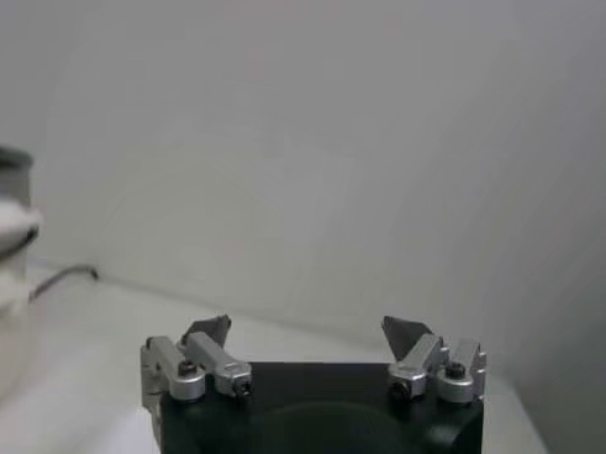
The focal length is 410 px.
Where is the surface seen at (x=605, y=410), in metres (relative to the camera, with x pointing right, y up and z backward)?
(0.391, -0.237, -0.533)

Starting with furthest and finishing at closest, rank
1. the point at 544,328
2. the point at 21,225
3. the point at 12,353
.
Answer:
the point at 544,328 → the point at 12,353 → the point at 21,225

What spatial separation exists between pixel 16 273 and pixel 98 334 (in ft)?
0.660

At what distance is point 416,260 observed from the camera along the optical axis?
538 millimetres

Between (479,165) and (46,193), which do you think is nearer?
(479,165)

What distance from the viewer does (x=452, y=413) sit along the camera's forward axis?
0.140 meters

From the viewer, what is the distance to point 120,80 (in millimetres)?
567

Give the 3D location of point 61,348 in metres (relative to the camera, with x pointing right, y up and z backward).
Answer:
(-0.296, -0.148, -0.479)

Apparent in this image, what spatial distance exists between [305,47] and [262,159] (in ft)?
0.498

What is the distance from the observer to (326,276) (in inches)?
22.28

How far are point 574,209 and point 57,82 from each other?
727 millimetres

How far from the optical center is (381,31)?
486 millimetres

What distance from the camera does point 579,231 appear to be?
49.3 centimetres

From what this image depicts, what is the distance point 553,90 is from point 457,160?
0.125 meters

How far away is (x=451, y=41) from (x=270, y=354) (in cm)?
44.8

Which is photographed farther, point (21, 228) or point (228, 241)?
point (228, 241)

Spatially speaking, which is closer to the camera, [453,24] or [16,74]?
[453,24]

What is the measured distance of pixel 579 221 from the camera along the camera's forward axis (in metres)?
0.490

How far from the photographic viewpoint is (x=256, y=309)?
0.597m

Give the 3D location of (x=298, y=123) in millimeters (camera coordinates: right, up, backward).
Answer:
(-7, 134, -528)

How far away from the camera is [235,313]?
1.992 feet

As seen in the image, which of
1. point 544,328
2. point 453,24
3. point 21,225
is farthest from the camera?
point 544,328
